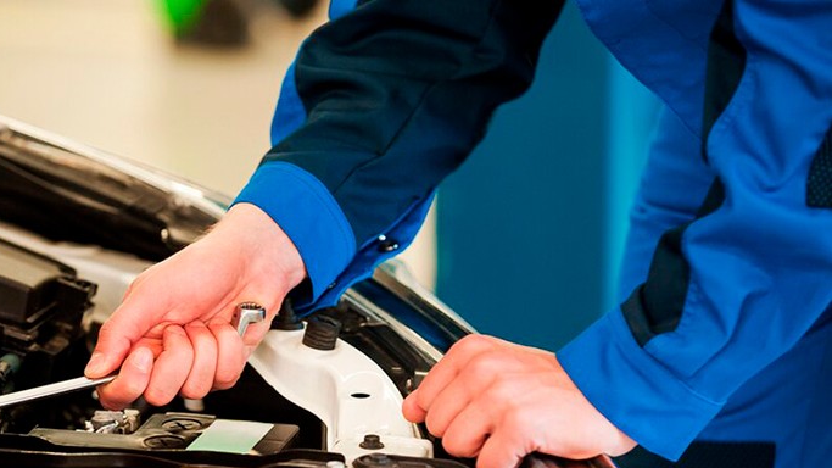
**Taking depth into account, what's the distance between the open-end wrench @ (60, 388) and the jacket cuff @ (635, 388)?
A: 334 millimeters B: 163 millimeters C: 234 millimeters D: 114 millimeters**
A: 334 millimeters

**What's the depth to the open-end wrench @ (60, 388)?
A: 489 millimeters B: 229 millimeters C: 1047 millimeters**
C: 1047 millimeters

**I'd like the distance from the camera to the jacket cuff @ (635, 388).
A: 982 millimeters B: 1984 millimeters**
A: 982 millimeters

